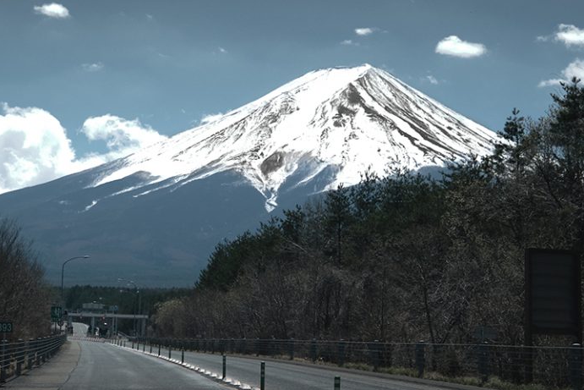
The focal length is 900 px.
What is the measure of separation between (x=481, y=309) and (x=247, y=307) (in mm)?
39385

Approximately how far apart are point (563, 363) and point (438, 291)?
13.6 meters

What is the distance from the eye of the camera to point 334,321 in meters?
53.8

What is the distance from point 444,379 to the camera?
29608mm

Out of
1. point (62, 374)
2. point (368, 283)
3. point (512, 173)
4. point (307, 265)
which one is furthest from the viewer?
point (307, 265)

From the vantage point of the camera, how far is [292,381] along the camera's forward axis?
91.7ft

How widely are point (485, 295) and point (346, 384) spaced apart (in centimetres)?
1005

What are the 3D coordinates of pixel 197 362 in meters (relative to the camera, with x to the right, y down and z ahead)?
(-4.69, 8.29, 44.66)

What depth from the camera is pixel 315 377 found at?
30.9m

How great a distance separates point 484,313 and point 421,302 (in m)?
8.04

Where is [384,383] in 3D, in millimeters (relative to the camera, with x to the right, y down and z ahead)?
(2869, 5871, 28159)

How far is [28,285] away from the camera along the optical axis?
54.5m

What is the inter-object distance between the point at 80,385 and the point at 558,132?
21500 millimetres

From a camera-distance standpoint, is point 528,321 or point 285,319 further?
point 285,319

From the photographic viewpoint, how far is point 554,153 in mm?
36940

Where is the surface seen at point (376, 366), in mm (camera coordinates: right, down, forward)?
(3360, 6822, 35938)

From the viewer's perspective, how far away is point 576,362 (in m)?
21.9

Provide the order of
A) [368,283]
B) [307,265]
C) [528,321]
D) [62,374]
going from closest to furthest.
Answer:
[528,321] < [62,374] < [368,283] < [307,265]

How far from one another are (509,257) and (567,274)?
932 cm

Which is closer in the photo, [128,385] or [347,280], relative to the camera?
[128,385]

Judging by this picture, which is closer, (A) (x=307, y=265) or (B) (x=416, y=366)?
(B) (x=416, y=366)

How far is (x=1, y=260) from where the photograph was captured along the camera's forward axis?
46.7 metres

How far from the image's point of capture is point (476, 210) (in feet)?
129
